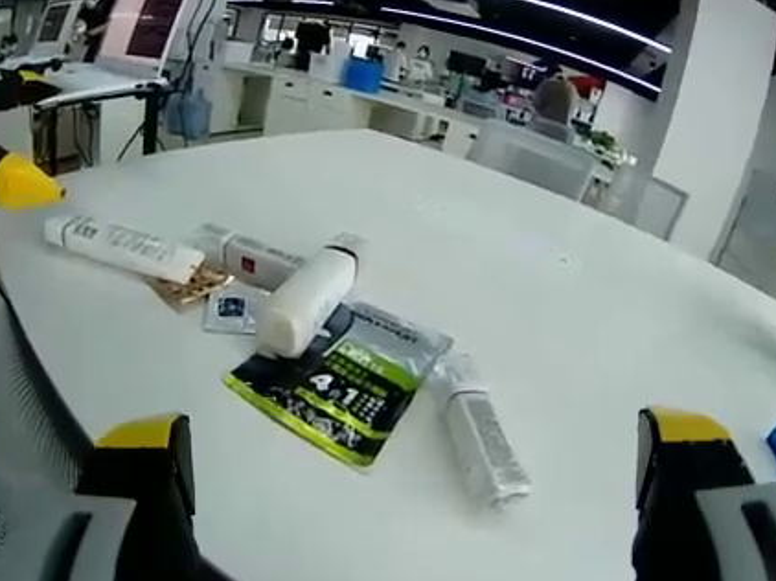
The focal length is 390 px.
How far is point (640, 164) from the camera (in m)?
2.52
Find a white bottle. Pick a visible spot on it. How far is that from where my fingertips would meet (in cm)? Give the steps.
Where the fingertips would meet: pixel (445, 404), depth ≈ 12.8 cm
White bottle: pixel (300, 306), depth ≈ 26.9 cm
Forward = object depth - fingertip depth = 26.9 - 12.8 = 14.1 cm
Right of the fingertips ≈ -9.2 cm
Down from the fingertips ≈ -1.2 cm
Total distance = sqrt(forward^2 + right^2 + down^2) = sqrt(14.1^2 + (-9.2)^2 + (-1.2)^2) = 16.9 cm
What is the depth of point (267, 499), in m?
0.16
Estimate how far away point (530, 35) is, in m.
4.90
